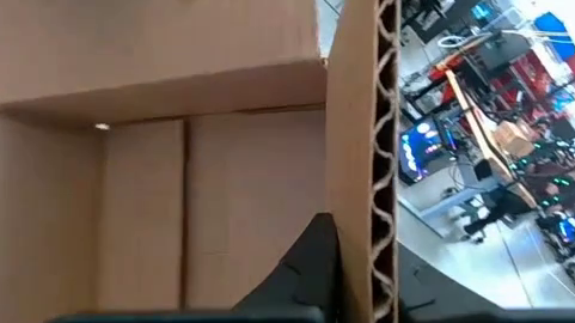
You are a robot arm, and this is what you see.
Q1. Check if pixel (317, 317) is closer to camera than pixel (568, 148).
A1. Yes

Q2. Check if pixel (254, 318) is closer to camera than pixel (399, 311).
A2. Yes

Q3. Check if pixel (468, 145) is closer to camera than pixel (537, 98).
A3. Yes

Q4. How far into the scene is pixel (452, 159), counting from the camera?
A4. Roughly 10.8 feet

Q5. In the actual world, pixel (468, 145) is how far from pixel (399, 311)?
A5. Roughly 11.7 feet

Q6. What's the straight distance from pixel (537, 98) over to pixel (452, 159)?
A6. Roughly 4.4 feet

